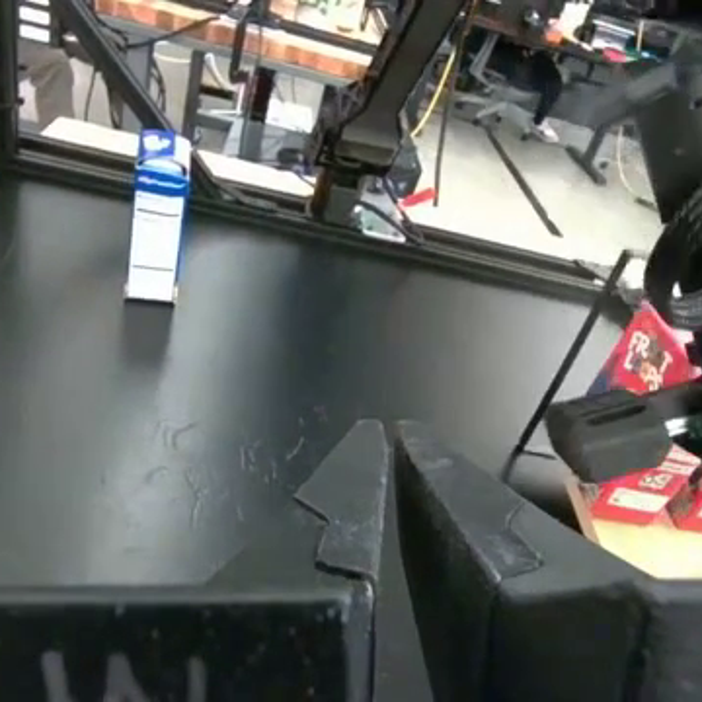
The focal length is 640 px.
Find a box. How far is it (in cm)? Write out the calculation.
Position in the image: (164, 153)
Edges: (152, 299), (166, 132)
Span in the image = √((166 − 152)² + (299 − 132)²) = 168 px
True span ≈ 13.6 cm
Depth = focal length × true span / span in the image = 640 × 13.6 / 168 = 51.8 cm
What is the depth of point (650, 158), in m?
0.240
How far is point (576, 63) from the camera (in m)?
4.576
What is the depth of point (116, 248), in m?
0.594
